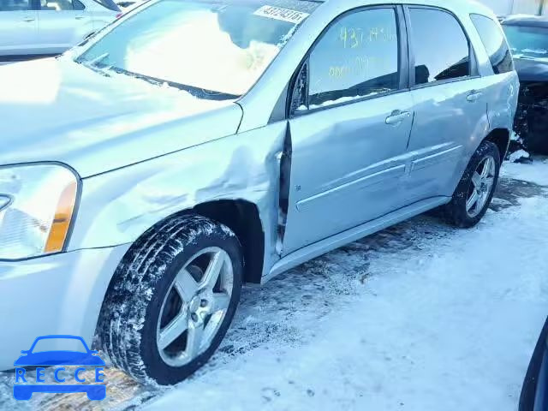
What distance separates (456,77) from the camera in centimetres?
408

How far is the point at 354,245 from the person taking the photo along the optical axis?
4.23m

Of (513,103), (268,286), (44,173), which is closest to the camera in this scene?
(44,173)

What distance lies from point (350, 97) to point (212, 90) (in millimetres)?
749

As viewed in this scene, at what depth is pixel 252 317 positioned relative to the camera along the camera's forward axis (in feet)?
10.7

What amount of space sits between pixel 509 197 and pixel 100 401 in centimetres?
413

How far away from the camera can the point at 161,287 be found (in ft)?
7.91

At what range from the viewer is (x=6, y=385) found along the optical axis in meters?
2.59

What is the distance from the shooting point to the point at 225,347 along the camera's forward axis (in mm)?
2984

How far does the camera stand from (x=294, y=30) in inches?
118

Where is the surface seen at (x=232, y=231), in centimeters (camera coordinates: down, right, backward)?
(11, -18, -275)

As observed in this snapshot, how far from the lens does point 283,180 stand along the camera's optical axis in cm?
285

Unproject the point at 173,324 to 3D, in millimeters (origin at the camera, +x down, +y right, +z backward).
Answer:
(485, -408, -2588)

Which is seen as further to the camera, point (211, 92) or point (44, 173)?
point (211, 92)

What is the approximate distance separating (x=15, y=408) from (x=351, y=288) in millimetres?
1879

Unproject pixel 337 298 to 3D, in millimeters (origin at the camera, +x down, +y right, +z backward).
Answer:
(510, 350, -3504)

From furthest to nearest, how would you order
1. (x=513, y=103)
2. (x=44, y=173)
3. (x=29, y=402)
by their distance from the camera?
(x=513, y=103) → (x=29, y=402) → (x=44, y=173)

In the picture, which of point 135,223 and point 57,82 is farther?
point 57,82

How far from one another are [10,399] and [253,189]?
1.29 meters

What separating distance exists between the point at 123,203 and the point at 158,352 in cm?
65

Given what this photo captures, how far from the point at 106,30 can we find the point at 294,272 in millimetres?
1790

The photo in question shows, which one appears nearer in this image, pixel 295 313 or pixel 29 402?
pixel 29 402

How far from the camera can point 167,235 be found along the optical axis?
96.8 inches
